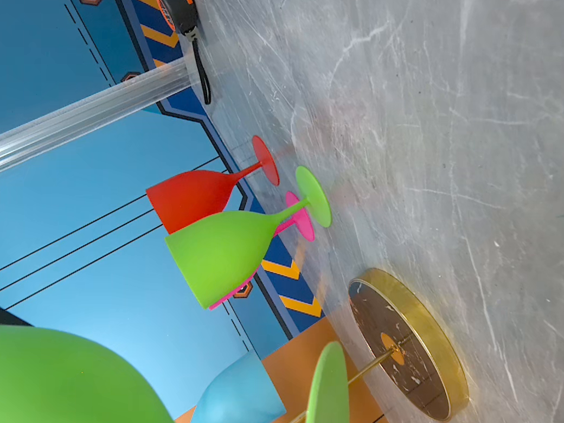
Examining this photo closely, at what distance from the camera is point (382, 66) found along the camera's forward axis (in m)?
0.221

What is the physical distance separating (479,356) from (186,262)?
26.5 centimetres

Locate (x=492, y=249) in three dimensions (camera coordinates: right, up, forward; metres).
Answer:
(0.120, -0.020, 0.200)

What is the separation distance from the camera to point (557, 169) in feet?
0.479

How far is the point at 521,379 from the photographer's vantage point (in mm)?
223

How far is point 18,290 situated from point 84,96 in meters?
0.379

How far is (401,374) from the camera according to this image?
368 mm

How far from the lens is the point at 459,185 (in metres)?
0.203

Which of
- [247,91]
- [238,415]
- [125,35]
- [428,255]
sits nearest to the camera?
[428,255]

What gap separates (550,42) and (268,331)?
643 mm

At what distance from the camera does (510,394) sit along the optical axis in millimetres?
241

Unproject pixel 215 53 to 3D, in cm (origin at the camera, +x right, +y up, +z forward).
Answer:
(-9.1, 20.2, 53.5)

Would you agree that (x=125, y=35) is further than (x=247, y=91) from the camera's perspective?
Yes

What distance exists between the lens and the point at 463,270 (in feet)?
0.758

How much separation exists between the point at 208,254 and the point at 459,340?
0.237 meters

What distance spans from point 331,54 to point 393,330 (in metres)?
0.230

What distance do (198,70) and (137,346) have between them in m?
0.483

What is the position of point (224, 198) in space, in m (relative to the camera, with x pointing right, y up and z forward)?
(-0.079, 0.015, 0.523)

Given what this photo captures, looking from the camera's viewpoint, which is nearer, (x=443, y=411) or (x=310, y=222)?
(x=443, y=411)

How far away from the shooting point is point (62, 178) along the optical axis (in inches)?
31.13

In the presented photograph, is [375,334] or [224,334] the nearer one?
[375,334]

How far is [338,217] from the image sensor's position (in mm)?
392

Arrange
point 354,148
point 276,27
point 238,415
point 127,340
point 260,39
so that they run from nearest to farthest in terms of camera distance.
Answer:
1. point 354,148
2. point 276,27
3. point 260,39
4. point 238,415
5. point 127,340
